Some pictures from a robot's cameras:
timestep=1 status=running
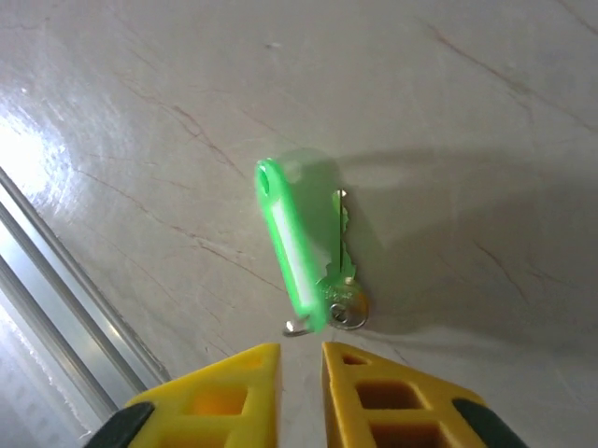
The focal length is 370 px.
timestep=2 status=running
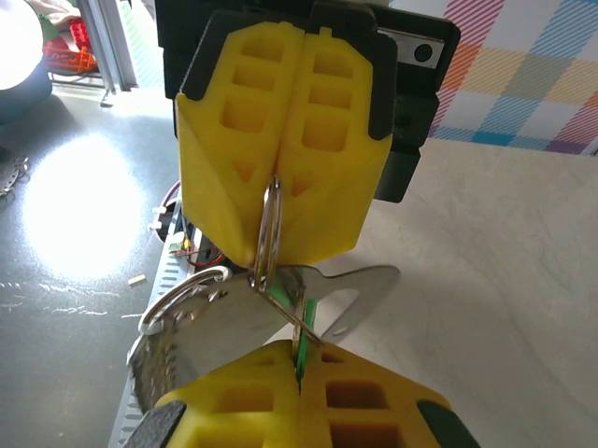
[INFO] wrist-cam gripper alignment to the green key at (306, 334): 0.1 cm right, 1.3 cm up
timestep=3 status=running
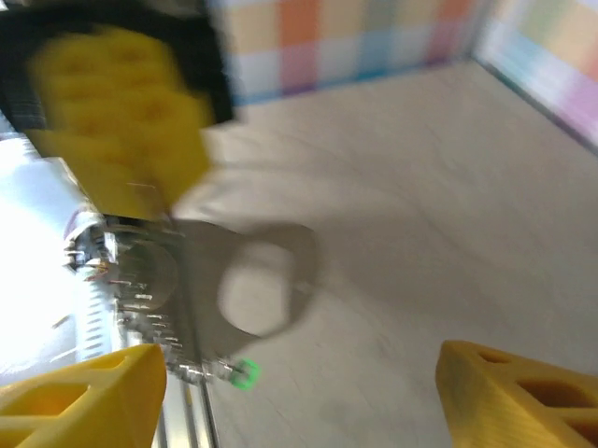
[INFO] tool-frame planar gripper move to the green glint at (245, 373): 5.8 cm left, 25.7 cm down
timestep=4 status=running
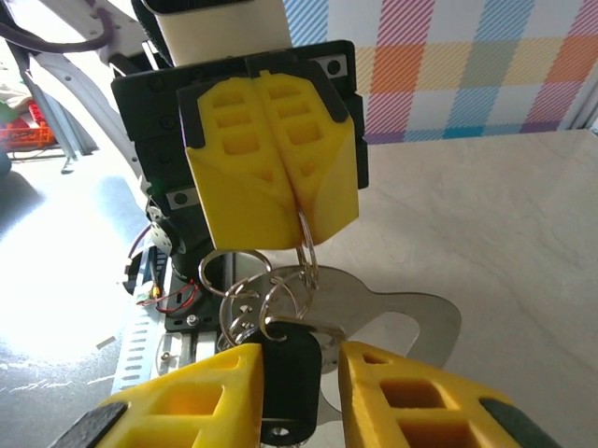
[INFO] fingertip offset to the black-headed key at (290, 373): 0.3 cm left, 0.7 cm down, 0.3 cm forward
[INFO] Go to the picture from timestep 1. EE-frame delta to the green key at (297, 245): 0.1 cm left, 2.3 cm up, 2.0 cm forward
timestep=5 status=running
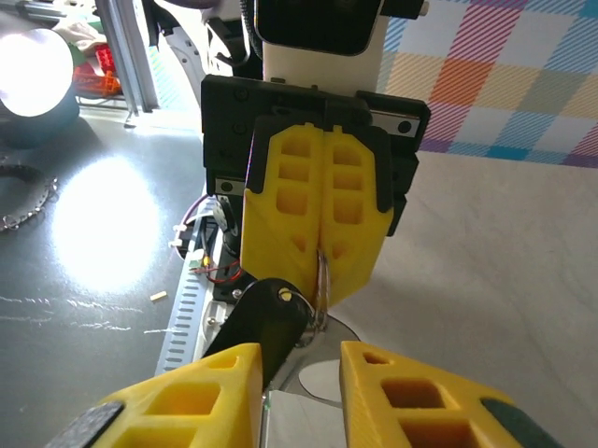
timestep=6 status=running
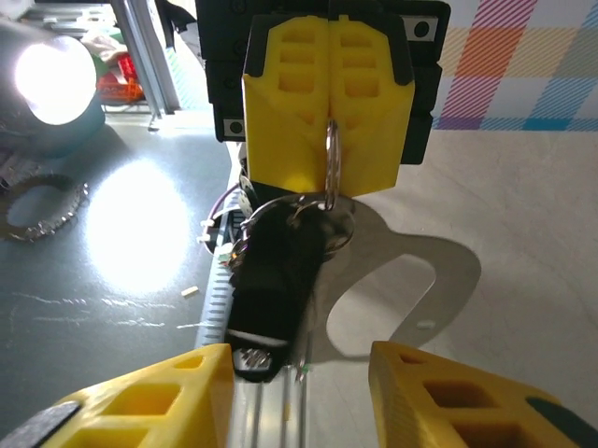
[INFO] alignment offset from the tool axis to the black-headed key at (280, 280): 0.5 cm left, 1.9 cm up
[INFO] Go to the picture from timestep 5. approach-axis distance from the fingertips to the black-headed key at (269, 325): 1.4 cm
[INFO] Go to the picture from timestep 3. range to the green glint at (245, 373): 40.9 cm
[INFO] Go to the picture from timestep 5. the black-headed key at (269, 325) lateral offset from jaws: 0.9 cm left
